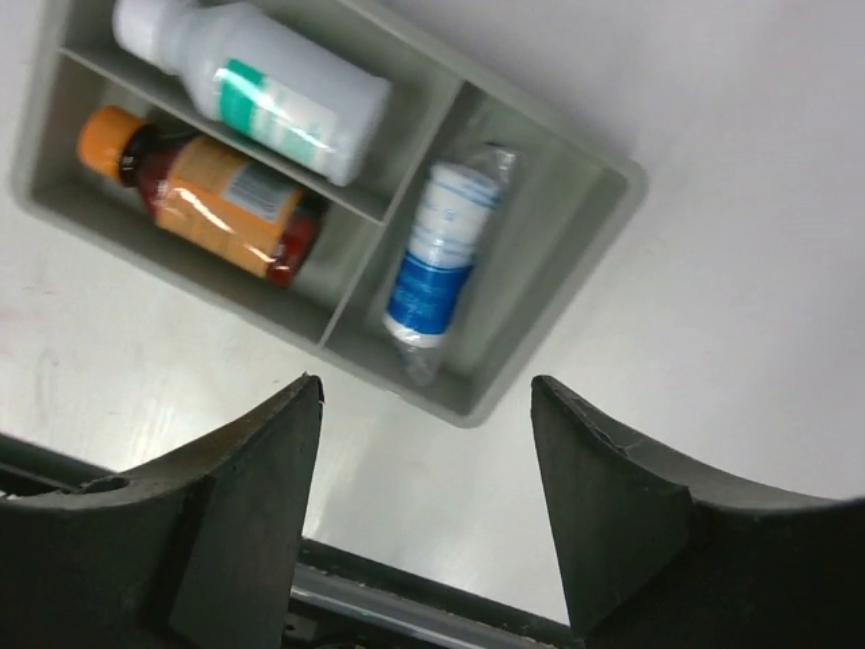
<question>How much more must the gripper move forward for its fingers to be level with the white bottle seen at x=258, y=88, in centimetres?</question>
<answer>Around 10.7 centimetres to go.</answer>
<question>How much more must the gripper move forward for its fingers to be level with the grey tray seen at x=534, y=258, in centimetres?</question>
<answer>Around 10.8 centimetres to go.</answer>
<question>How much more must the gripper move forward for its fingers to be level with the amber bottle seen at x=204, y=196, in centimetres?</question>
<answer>Around 9.1 centimetres to go.</answer>
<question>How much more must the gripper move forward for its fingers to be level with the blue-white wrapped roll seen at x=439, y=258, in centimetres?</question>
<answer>Around 8.4 centimetres to go.</answer>
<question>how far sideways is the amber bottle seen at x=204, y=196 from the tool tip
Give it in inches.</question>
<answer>Should be 3.5 inches left.</answer>
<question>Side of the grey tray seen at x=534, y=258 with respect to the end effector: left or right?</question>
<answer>The answer is right.</answer>
